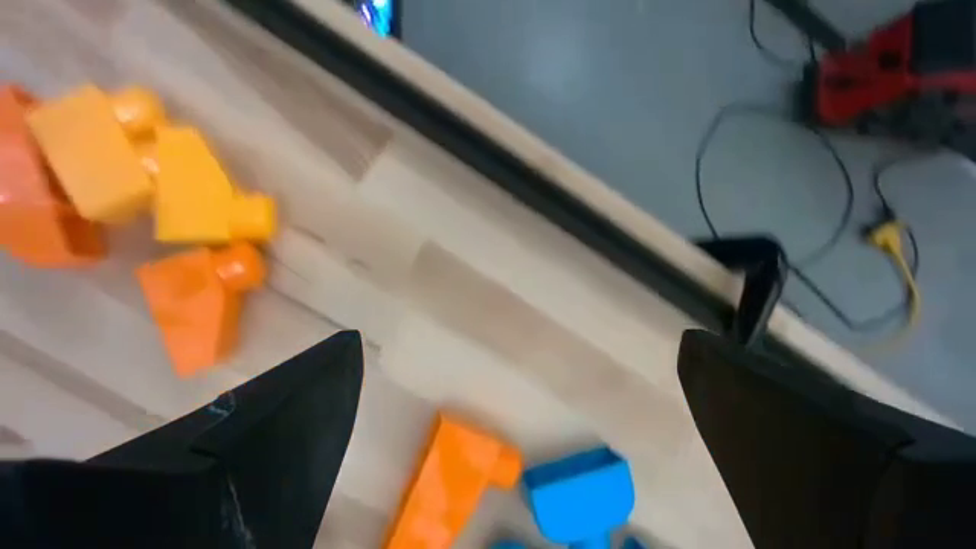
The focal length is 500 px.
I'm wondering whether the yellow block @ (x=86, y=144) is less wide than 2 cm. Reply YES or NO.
NO.
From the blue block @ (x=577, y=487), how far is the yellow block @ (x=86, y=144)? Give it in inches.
Best guess: 13 in.
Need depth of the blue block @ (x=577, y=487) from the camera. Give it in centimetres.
30 cm.
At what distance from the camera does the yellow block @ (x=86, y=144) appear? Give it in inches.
Roughly 10 in from the viewpoint.
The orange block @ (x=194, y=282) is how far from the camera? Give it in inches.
It's 10 in away.
